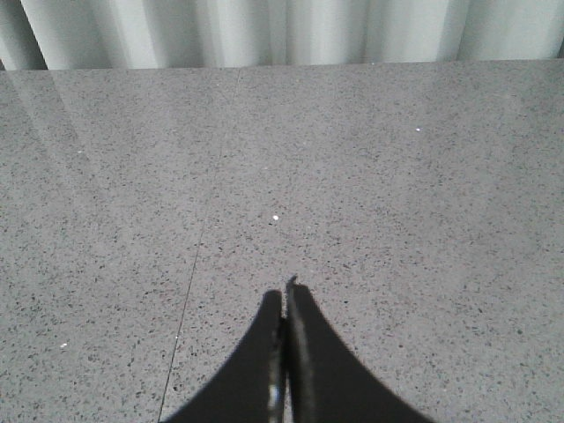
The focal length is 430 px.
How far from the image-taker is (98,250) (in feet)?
1.206

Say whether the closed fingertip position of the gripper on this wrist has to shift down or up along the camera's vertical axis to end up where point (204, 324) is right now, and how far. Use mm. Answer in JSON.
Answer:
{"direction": "down", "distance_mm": 56}

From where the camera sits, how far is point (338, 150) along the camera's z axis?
46.2 cm

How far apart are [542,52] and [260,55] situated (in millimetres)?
388

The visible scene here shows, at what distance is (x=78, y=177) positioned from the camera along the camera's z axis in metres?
0.442

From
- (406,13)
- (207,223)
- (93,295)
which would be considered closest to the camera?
(93,295)

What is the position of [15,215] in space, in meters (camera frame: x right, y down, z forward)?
(-0.243, 0.013, 0.404)

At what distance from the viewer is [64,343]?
30.5 cm

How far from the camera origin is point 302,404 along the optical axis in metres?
0.071

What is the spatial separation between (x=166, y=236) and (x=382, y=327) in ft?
0.632

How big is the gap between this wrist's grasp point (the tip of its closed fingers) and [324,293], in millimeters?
217

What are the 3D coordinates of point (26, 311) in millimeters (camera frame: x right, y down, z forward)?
(-188, 82, 326)

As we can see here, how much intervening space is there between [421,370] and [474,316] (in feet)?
0.199

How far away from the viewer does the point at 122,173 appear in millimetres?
444

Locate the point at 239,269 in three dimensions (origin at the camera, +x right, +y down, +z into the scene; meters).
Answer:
(-0.032, 0.054, 0.347)

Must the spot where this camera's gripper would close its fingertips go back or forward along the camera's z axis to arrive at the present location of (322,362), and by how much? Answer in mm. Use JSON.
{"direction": "back", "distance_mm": 39}

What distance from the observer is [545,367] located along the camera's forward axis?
281mm

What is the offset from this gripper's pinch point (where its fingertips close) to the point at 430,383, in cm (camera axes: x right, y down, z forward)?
(9.2, 8.3, 16.0)

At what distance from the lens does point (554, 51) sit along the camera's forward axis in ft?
1.986

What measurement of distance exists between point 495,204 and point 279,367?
36.9cm

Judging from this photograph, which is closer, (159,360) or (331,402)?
(331,402)

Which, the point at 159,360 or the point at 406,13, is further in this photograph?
the point at 406,13

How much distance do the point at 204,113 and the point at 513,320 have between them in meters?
0.387

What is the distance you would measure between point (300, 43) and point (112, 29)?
0.839 ft

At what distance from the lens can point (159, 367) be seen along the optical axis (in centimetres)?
28.9

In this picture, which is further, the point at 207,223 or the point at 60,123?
the point at 60,123

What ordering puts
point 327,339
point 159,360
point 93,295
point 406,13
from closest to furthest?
point 327,339 → point 159,360 → point 93,295 → point 406,13
